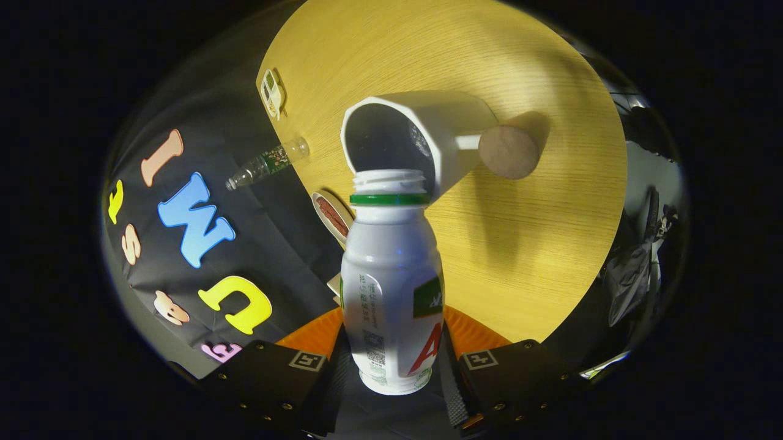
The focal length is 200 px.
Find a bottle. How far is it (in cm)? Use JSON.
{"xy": [393, 272], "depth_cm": 8.1}
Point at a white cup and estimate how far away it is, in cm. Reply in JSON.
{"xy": [433, 148], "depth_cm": 9.8}
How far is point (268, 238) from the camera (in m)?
0.671
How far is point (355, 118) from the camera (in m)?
0.125
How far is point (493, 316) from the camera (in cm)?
43.0
